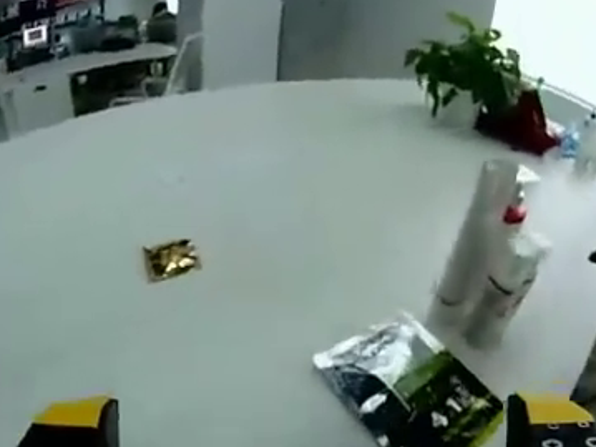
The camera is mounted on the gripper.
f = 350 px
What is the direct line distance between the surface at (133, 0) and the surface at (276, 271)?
roughly 5.61 meters
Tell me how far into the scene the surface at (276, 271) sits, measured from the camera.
0.40 meters from the camera.
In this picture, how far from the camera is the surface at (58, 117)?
About 1.78 meters from the camera.
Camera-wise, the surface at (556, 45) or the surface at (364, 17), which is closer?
That's the surface at (556, 45).
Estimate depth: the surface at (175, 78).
Roughly 1.67 meters.
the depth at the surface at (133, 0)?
It's about 4.09 meters away.
